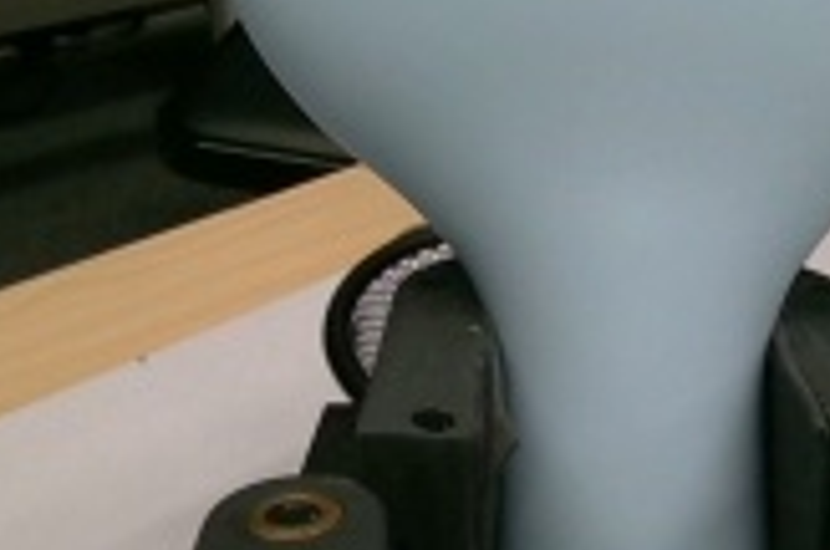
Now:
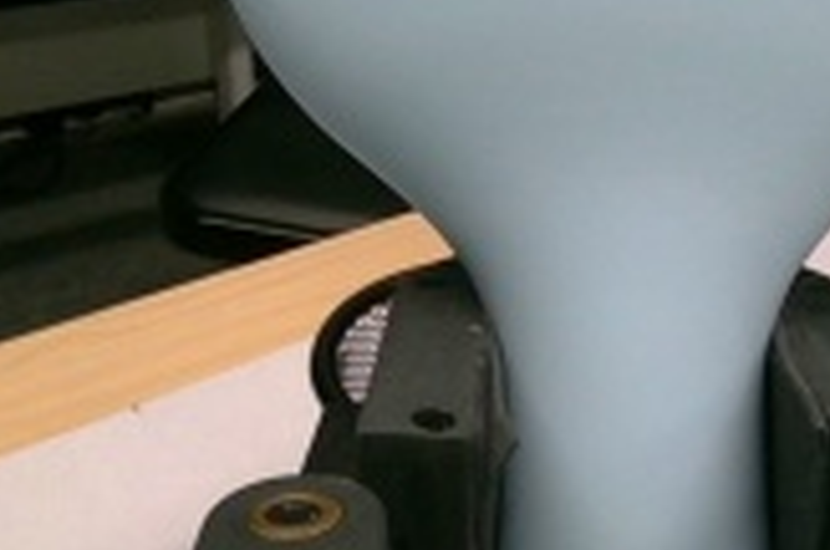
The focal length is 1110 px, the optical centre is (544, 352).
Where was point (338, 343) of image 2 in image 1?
[353, 309]
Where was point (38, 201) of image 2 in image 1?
[31, 122]
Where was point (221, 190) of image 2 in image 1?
[217, 115]
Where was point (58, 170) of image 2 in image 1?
[50, 90]
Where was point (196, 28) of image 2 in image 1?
out of view
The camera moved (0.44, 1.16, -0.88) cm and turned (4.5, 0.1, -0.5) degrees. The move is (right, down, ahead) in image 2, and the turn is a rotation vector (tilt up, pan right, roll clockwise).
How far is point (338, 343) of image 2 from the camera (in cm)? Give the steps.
In image 1: (353, 309)
Lens distortion: small
With the camera's turn undone = (353, 309) rotated by (-4.5, -0.1, 0.5) degrees = (351, 395)
Shift in y = 395 − 343 = 52 px
Pixels from centre = 395 − 352 = 43 px
Depth = (focal length × move down − pixels from centre × move ahead) ÷ shift = (1110 × 1.16 − 43 × (-0.88)) ÷ 52 = (1287.6 − (-37.84)) ÷ 52 = 1325.44 ÷ 52 = 25.5 cm
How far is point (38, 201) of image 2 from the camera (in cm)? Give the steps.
In image 1: (31, 122)
Lens distortion: small
With the camera's turn undone = (31, 122) rotated by (-4.5, -0.1, 0.5) degrees = (37, 207)
Shift in y = 207 − 201 = 6 px, too small to triangulate
Estimated depth ≈ 187.6 cm
